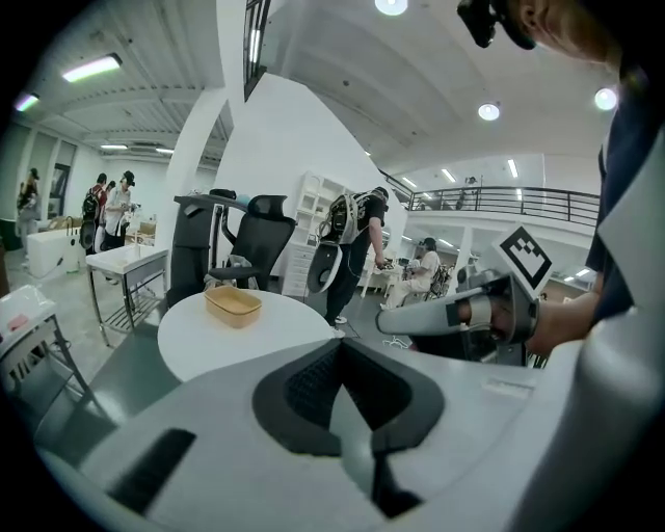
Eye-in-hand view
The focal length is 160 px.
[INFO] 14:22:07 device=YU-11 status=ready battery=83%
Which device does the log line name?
YU-11

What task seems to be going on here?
Collecting data with hand-held grippers

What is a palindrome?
A palindrome is a word or phrase that reads the same forwards and backwards, such as "level".

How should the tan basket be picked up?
Grip it gently by its rim or sides and keep it level as you lift.

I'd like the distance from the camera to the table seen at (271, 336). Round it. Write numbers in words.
thirty-nine centimetres

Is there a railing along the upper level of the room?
Yes, a dark one.

